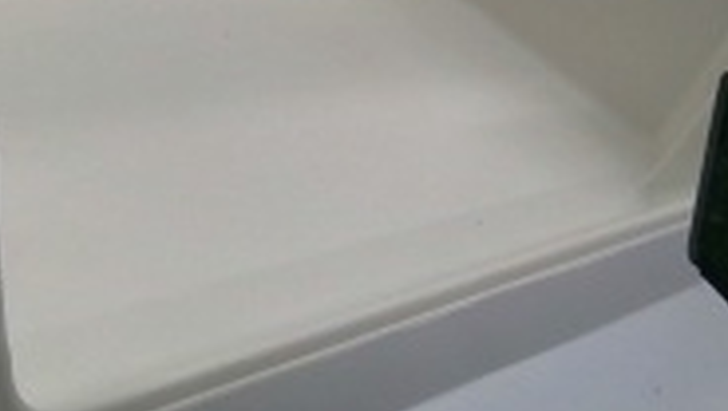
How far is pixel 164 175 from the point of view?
9.51 inches

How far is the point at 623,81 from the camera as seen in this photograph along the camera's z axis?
1.071 feet

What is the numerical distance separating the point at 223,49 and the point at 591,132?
136 mm

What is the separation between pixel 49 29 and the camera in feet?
0.918

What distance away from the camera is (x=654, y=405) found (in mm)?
233

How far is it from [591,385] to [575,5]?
6.37 inches

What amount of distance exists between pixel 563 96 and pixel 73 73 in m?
0.182

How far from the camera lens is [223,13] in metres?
0.319

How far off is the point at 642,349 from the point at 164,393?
14.3 centimetres

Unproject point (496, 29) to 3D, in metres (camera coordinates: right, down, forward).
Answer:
(0.054, -0.074, 0.363)

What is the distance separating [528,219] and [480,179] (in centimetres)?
2.0

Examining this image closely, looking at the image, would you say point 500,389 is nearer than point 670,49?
Yes

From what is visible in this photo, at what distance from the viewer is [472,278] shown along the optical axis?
19.7cm

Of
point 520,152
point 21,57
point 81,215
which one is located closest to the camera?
point 81,215

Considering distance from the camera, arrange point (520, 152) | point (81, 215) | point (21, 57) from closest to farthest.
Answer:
point (81, 215) < point (21, 57) < point (520, 152)

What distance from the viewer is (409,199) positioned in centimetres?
26.5

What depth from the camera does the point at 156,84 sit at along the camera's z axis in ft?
0.895

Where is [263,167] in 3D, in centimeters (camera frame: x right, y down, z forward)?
(-3.1, -1.1, 25.8)

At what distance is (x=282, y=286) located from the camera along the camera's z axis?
0.225 metres

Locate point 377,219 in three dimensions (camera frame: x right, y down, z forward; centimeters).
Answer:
(0.3, 0.3, 25.5)

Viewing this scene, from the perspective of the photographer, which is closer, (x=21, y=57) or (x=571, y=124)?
(x=21, y=57)

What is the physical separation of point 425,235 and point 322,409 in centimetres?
7.2

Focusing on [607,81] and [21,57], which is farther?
[607,81]
